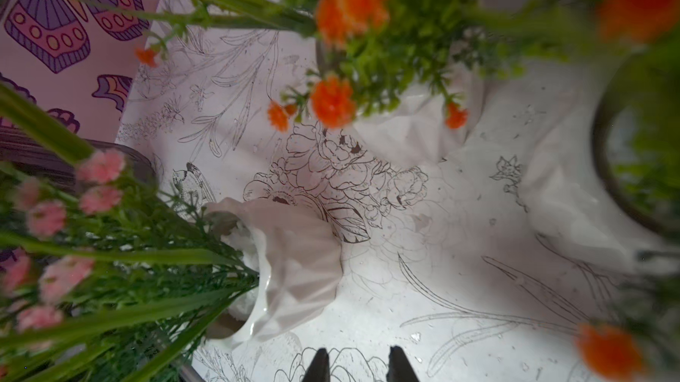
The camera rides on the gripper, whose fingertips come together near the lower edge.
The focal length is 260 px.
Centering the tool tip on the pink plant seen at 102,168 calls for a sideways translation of 7.8cm left.
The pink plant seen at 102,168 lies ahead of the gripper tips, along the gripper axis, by 1.3cm.
